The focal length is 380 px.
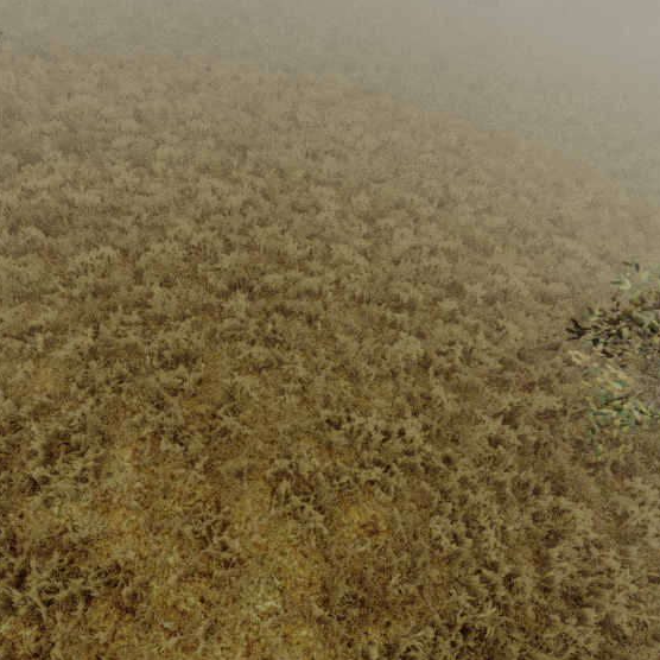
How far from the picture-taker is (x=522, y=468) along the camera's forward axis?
6320mm

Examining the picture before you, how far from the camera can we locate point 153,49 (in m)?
14.7

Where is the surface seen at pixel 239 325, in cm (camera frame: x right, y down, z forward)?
(-166, -7, 684)

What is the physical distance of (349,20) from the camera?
22695mm

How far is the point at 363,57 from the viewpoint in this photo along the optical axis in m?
19.1

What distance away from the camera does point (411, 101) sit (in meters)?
16.1

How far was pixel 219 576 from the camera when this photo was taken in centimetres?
440

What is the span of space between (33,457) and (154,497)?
1570 mm

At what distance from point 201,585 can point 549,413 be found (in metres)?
6.48

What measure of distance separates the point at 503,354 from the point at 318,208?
5.77 meters

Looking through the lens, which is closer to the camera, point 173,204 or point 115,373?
point 115,373

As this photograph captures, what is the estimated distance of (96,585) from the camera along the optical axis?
4078mm

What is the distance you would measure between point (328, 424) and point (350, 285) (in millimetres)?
3097

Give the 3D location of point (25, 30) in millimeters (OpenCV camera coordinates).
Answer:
(-10912, -10712, 13466)

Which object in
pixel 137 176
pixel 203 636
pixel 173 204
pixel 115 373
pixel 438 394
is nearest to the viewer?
pixel 203 636

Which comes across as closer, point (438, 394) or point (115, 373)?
point (115, 373)

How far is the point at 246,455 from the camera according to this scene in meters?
5.54

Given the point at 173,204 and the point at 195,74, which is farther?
the point at 195,74

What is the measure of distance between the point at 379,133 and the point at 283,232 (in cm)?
610

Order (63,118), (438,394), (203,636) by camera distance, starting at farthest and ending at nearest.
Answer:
1. (63,118)
2. (438,394)
3. (203,636)

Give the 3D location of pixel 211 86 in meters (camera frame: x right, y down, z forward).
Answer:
(-4.27, -8.77, 13.76)

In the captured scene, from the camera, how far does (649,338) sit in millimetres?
5456

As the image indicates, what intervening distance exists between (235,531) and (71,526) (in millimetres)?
2026
